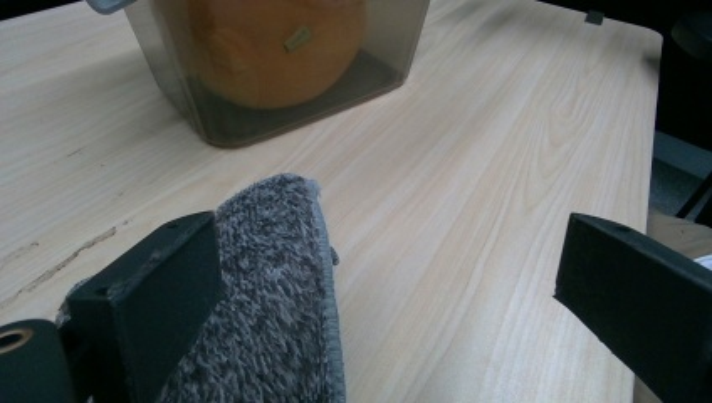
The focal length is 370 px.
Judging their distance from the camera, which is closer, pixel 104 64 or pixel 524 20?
pixel 104 64

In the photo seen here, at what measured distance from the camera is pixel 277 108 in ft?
0.845

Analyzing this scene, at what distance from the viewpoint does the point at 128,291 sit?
58 millimetres

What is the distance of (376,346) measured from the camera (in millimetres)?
171

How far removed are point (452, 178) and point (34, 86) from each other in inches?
13.57

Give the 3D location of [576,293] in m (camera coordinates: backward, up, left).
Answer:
(-0.081, -0.020, -0.049)

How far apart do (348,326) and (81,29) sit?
0.418 metres

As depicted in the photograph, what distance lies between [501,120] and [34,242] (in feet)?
1.085

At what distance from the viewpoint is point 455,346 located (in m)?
0.173

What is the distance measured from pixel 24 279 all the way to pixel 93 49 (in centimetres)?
26.3

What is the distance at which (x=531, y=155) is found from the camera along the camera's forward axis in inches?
10.91

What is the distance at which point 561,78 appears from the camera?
1.202ft

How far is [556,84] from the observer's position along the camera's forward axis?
0.357 m

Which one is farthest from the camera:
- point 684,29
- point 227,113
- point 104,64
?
point 684,29

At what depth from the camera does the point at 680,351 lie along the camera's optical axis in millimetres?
60

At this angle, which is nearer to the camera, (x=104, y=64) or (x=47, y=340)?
(x=47, y=340)

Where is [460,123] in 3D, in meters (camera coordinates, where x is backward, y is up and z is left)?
(-0.300, 0.065, -0.086)
